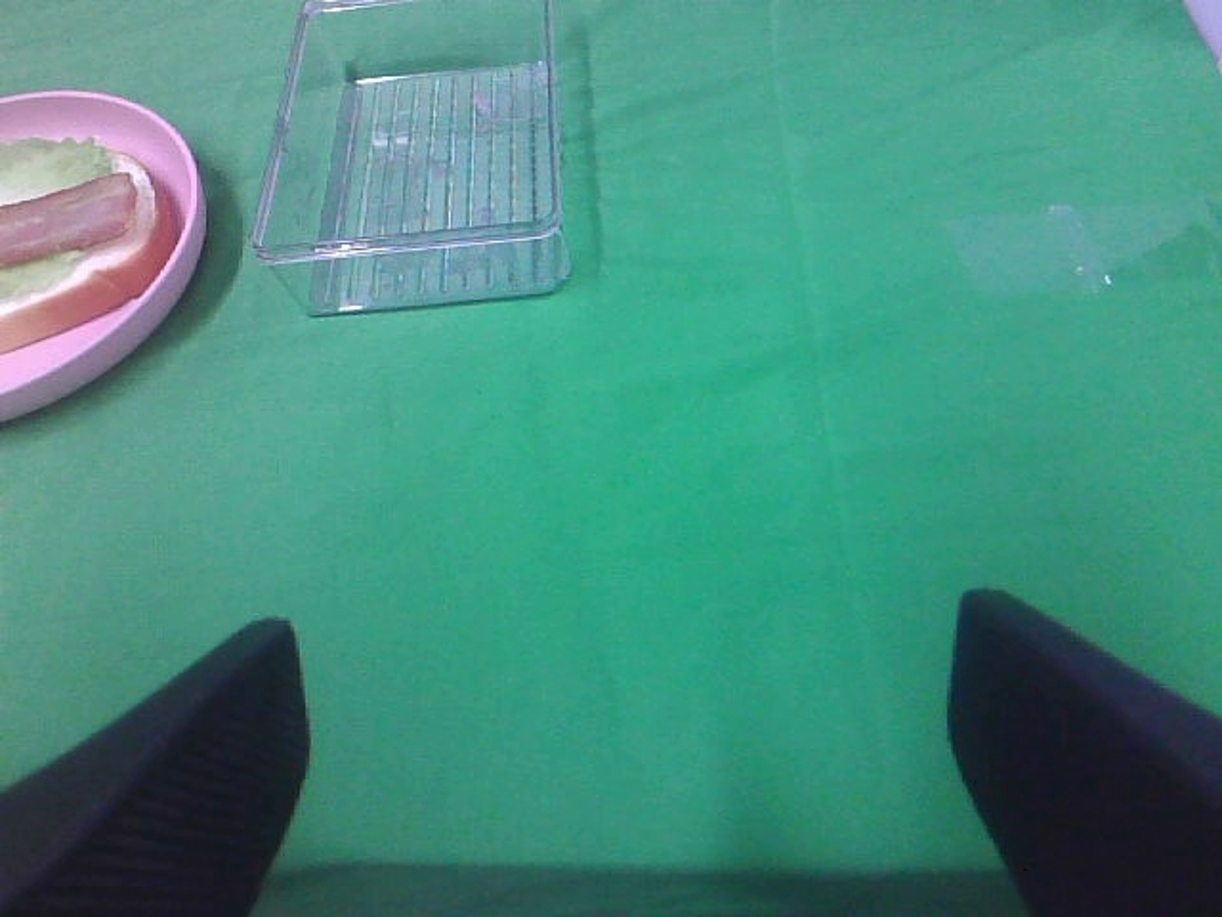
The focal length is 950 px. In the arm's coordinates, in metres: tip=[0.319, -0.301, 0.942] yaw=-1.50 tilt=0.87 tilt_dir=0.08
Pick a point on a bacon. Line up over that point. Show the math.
Bacon: at (86, 214)
Where the gripper would land: (608, 842)
Offset right in the picture ≈ -0.239 m
Offset up in the picture ≈ 0.272 m
Picture right, in the arm's axes = (cos(yaw), sin(yaw)) = (cos(-1.50), sin(-1.50)) = (0.071, -0.997)
Picture up, in the arm's axes = (-sin(yaw), cos(yaw)) = (0.997, 0.071)
Move = offset right × picture right + offset up × picture up = -0.239 × (0.071, -0.997) + 0.272 × (0.997, 0.071) = (0.254, 0.258) m
Goal = tip + move = (0.319, -0.301) + (0.254, 0.258) = (0.573, -0.043) m
Distance to move = √(0.254² + 0.258²) = 0.362 m
Already lined up (within 0.02 m)? 0.362 ≥ 0.02, so no
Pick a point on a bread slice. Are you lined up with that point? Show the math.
Bread slice: at (111, 272)
Where the gripper would land: (608, 842)
Offset right in the picture ≈ -0.223 m
Offset up in the picture ≈ 0.243 m
Picture right, in the arm's axes = (cos(yaw), sin(yaw)) = (cos(-1.50), sin(-1.50)) = (0.071, -0.997)
Picture up, in the arm's axes = (-sin(yaw), cos(yaw)) = (0.997, 0.071)
Move = offset right × picture right + offset up × picture up = -0.223 × (0.071, -0.997) + 0.243 × (0.997, 0.071) = (0.226, 0.240) m
Goal = tip + move = (0.319, -0.301) + (0.226, 0.240) = (0.545, -0.061) m
Distance to move = √(0.226² + 0.240²) = 0.330 m
Lined up (within 0.02 m)? 0.330 ≥ 0.02, so no
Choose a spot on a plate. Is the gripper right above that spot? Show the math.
Plate: at (44, 371)
Where the gripper would land: (608, 842)
Offset right in the picture ≈ -0.231 m
Offset up in the picture ≈ 0.182 m
Picture right, in the arm's axes = (cos(yaw), sin(yaw)) = (cos(-1.50), sin(-1.50)) = (0.071, -0.997)
Picture up, in the arm's axes = (-sin(yaw), cos(yaw)) = (0.997, 0.071)
Move = offset right × picture right + offset up × picture up = -0.231 × (0.071, -0.997) + 0.182 × (0.997, 0.071) = (0.165, 0.243) m
Goal = tip + move = (0.319, -0.301) + (0.165, 0.243) = (0.484, -0.058) m
Distance to move = √(0.165² + 0.243²) = 0.294 m
Lined up (within 0.02 m)? 0.294 ≥ 0.02, so no
